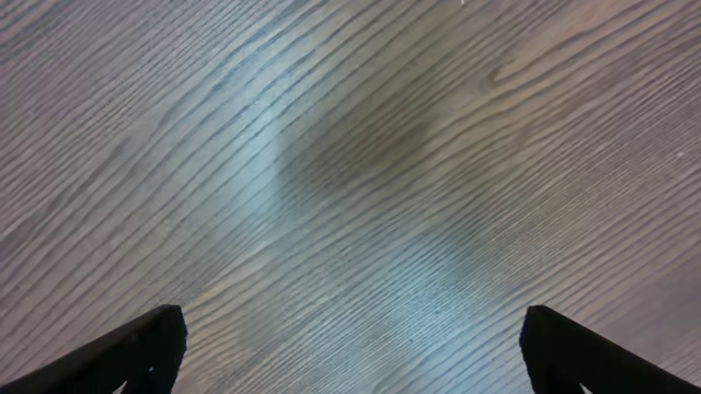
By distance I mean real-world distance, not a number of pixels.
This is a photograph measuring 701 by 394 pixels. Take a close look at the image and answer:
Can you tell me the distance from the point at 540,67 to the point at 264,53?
201 millimetres

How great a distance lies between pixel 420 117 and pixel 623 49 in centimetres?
16.1

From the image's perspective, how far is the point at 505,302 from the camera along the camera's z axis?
0.307 meters

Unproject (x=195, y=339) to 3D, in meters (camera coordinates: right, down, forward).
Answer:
(-0.126, 0.120, 0.293)

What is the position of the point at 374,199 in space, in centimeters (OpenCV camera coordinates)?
(2.1, 0.3, 27.6)

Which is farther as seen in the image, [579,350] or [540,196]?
[540,196]

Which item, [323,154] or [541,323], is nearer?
[541,323]

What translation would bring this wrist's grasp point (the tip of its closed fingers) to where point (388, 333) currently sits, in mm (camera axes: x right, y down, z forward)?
(35, 84, 210)

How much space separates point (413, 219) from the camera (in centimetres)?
28.2

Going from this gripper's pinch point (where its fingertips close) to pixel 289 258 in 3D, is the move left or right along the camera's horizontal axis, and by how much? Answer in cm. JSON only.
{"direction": "left", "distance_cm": 4.5}

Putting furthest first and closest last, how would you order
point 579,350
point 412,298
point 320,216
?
point 412,298 → point 320,216 → point 579,350

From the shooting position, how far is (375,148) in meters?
0.266

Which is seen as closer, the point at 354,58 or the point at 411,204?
the point at 354,58

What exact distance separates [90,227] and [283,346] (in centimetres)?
17.7

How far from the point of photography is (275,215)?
10.75 inches

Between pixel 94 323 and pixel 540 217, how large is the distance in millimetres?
372

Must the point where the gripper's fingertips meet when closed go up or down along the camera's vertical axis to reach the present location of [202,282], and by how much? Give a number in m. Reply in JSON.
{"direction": "down", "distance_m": 0.035}

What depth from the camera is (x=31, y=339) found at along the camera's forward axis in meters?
0.283

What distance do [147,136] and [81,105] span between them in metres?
0.047

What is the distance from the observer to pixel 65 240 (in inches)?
10.47

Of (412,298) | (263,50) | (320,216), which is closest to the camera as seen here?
(263,50)

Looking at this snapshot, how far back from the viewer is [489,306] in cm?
30.7

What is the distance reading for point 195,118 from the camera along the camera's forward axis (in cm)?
25.2

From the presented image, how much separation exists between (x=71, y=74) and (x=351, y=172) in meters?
0.203

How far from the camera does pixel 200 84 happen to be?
0.810 ft

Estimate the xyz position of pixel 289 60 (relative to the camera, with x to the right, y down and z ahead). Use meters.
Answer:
(-0.040, -0.094, 0.247)

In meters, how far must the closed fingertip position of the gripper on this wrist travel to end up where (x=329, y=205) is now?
0.182
